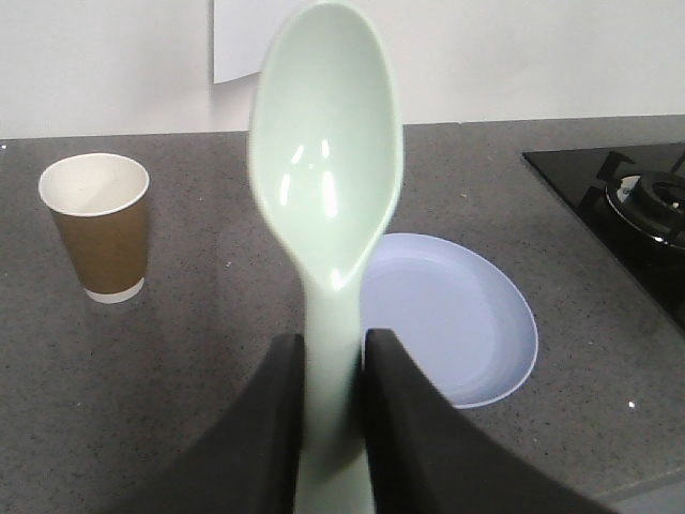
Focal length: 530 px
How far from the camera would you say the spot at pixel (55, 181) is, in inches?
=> Looks like 18.6 in.
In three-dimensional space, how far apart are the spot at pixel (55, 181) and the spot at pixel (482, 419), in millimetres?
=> It comes to 445 mm.
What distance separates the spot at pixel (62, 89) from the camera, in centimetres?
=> 67.5 cm from the camera.
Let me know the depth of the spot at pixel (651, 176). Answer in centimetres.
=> Depth: 78.4 cm.
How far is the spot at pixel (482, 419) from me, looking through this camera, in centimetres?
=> About 49.4 cm.
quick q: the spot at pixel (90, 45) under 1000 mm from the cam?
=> Yes
